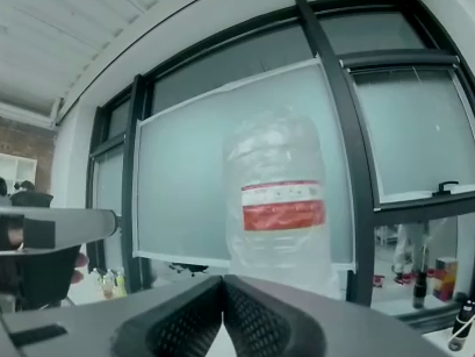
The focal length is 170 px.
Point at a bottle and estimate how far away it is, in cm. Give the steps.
Location: (274, 166)
Endpoints: (226, 214), (323, 202)
Apparent size = sqrt((323 - 226)**2 + (214 - 202)**2) = 98 px
Physical size ~ 21.9 cm
Depth = focal length * physical size / apparent size = 170 * 21.9 / 98 = 38.0 cm
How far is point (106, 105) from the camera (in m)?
2.032
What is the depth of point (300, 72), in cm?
91.4
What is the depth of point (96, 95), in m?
1.841
